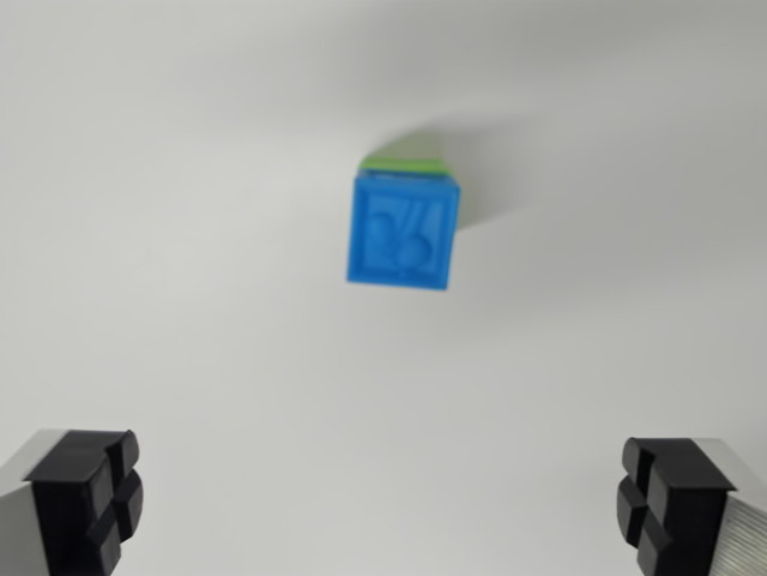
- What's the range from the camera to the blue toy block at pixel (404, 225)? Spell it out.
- Thirty-one centimetres.
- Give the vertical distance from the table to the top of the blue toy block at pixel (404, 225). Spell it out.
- Eleven centimetres.
